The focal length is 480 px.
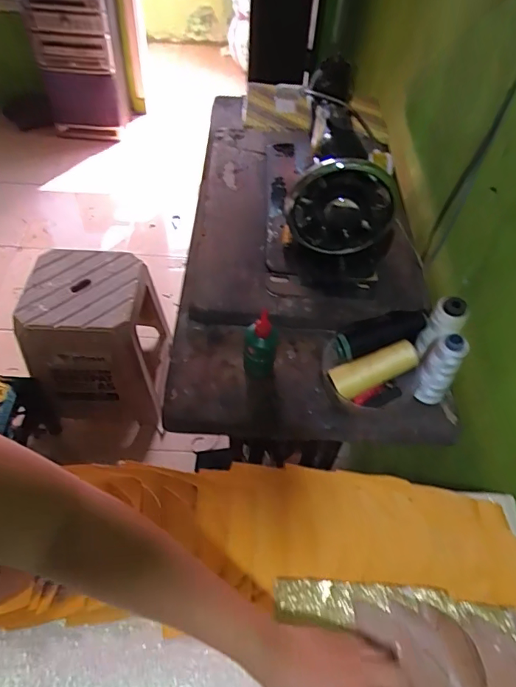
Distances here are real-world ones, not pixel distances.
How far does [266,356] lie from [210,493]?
7.30 inches

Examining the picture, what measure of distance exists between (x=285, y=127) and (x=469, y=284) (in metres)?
0.554

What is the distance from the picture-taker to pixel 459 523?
53.0 cm

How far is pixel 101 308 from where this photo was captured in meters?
1.170

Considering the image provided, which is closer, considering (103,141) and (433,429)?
(433,429)

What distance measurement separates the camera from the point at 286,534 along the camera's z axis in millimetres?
518

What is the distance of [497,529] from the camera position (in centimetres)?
52.7

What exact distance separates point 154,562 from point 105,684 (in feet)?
0.669

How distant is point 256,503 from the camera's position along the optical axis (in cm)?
53.1

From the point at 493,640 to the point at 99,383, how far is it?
1.057 meters

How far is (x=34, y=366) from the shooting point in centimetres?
123.8

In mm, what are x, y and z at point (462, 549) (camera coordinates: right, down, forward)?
(221, 223, 519)

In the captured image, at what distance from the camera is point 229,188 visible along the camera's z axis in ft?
2.910

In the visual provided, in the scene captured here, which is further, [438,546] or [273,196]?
[273,196]

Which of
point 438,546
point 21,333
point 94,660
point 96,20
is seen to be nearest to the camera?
point 94,660

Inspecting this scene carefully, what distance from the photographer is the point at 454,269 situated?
758 millimetres

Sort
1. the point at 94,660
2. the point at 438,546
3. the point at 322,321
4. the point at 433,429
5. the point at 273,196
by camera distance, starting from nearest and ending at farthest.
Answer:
the point at 94,660 → the point at 438,546 → the point at 433,429 → the point at 322,321 → the point at 273,196

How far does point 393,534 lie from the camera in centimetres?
52.7

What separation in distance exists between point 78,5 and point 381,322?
2.135 metres

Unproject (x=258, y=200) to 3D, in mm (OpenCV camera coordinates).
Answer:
(1, -262, 880)

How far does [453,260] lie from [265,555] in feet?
1.738

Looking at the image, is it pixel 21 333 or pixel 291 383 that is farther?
pixel 21 333

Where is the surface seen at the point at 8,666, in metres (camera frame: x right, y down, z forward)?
(-0.232, 0.300, 0.448)
